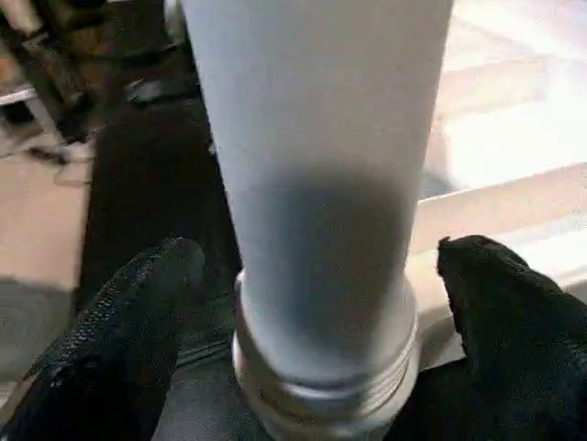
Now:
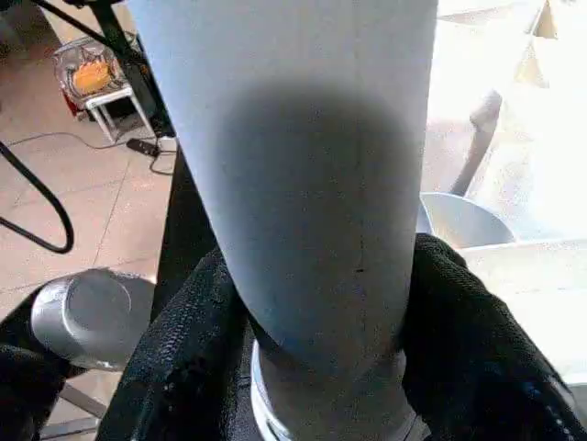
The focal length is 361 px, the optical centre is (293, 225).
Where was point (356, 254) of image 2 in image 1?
moved
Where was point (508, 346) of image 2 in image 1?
on the gripper
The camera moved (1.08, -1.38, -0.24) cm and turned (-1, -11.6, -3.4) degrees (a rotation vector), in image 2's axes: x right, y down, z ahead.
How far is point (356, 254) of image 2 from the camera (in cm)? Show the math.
Same point in image 1: it moved, so can't triangulate
Depth by eye ≈ 6.4 cm
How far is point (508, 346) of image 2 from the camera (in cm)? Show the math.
Same point in image 1: it moves with the camera, so can't triangulate
Depth by eye ≈ 6.5 cm
